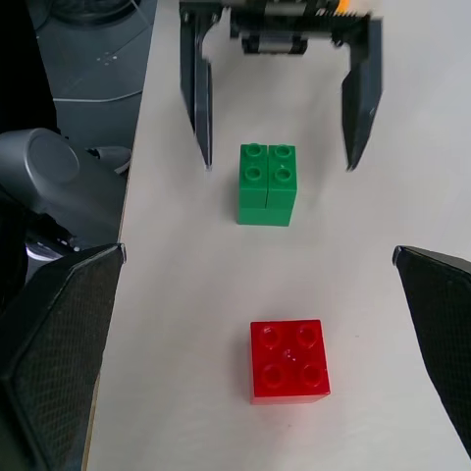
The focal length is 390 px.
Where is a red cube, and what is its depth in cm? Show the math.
Pixel: (287, 358)
Opposite edges: (251, 363), (325, 360)
Apparent span = √((325 - 251)² + (363 - 360)²) = 74 px
Real span ≈ 3.1 cm
Depth = focal length × real span / apparent span = 390 × 3.1 / 74 = 16.3 cm
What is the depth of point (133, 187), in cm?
24.5
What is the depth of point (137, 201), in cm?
24.0
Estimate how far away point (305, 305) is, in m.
0.208
